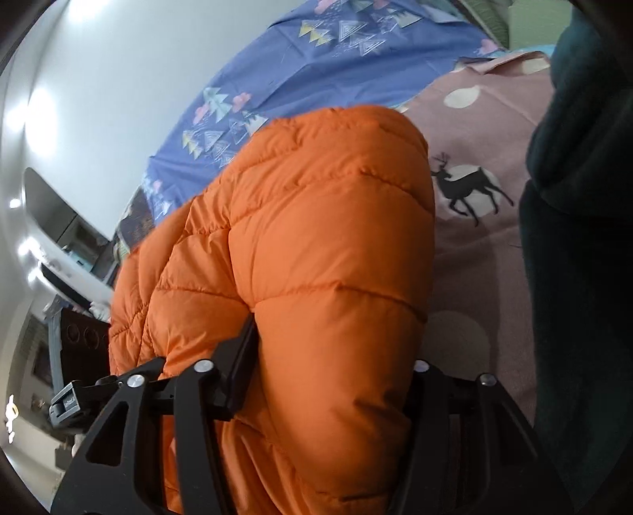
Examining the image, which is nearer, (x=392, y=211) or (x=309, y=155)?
(x=392, y=211)

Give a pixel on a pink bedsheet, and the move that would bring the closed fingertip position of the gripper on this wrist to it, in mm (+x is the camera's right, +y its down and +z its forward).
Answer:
(483, 246), offset (123, -45, 17)

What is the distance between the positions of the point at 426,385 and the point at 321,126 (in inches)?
4.83

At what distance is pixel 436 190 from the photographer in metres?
0.211

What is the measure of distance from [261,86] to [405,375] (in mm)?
811

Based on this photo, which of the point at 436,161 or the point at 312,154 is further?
the point at 436,161

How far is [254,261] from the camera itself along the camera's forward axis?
0.345 feet

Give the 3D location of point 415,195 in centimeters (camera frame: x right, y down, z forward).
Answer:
(4.0, -2.4, 8.7)

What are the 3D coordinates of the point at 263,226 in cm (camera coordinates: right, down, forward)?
(-2.2, -1.4, 10.4)

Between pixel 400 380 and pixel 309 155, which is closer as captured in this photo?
pixel 400 380

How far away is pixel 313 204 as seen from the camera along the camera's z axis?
8.9 centimetres

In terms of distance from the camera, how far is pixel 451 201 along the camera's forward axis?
19.3 centimetres

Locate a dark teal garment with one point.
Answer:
(578,238)

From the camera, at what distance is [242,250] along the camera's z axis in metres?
0.115

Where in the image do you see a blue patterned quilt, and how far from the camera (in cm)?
(317,67), 54.1 cm

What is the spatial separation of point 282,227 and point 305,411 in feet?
0.220

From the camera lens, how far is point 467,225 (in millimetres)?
170

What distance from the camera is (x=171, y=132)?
76.9 centimetres

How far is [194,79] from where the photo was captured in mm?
691

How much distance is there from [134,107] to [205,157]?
599mm
